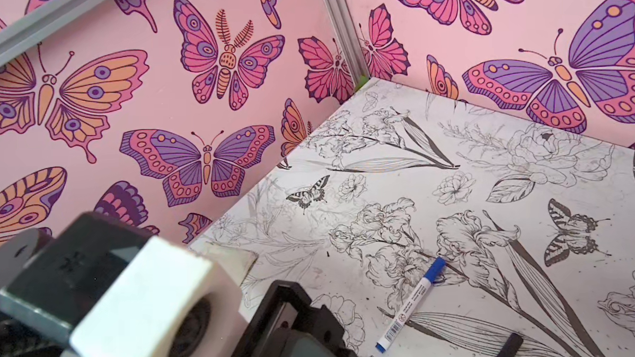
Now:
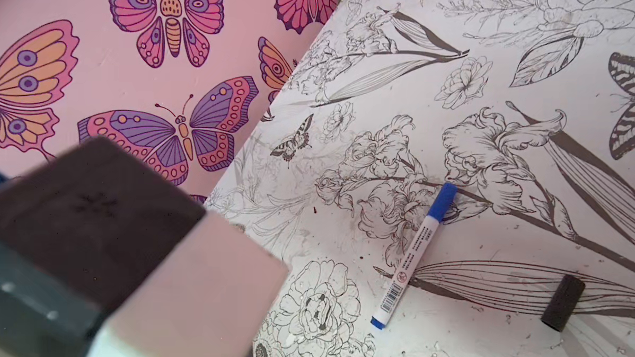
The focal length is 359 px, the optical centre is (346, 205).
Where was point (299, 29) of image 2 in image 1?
[319, 99]
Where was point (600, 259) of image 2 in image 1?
[532, 326]
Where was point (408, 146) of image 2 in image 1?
[410, 223]
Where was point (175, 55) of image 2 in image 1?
[220, 97]
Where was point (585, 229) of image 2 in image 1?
[525, 306]
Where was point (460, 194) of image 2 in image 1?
[447, 267]
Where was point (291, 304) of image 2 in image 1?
hidden
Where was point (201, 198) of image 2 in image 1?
[206, 220]
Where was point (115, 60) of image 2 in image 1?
[171, 90]
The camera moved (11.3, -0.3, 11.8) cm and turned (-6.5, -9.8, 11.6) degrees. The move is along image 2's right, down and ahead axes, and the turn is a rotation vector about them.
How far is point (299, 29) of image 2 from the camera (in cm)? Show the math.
Same point in image 1: (319, 99)
Lens distortion: small, but non-square pixels can throw off triangulation
Depth by eye ≈ 70.2 cm
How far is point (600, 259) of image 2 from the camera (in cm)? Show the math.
Same point in image 1: (532, 326)
Lens distortion: small, but non-square pixels can throw off triangulation
Depth by eye ≈ 24.1 cm
